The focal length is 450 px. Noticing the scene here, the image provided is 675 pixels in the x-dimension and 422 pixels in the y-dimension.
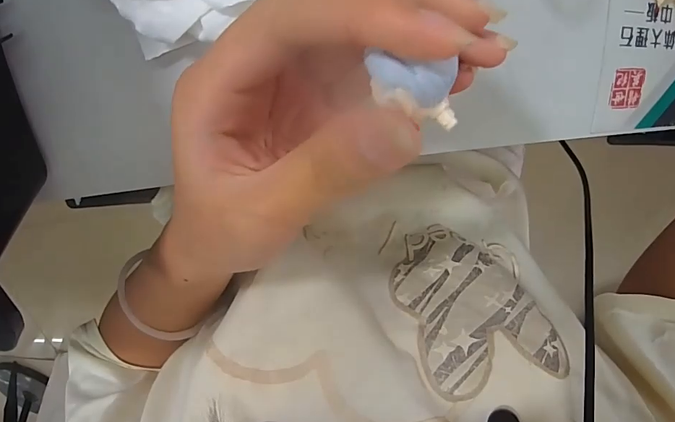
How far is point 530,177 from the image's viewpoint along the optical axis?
54.58 inches

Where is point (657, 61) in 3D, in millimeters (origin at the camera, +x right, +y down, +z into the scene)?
(165, -74, 175)

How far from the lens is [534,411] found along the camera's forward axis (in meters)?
0.182

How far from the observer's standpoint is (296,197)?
11.5 centimetres

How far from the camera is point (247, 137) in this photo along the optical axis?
0.126 m

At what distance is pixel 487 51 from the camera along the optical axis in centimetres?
10.3

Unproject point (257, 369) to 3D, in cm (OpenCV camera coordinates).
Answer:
(-3.8, 7.6, 20.1)

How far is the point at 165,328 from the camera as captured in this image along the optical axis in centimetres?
23.0

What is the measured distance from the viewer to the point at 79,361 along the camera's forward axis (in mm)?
280

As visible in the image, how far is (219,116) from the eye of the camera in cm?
11.2

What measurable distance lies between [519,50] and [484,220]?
0.515 feet

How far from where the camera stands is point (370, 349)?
0.208 meters

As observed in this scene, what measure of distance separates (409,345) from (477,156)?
17.9 cm

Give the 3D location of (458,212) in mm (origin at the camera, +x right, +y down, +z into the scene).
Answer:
(85, 2, 305)
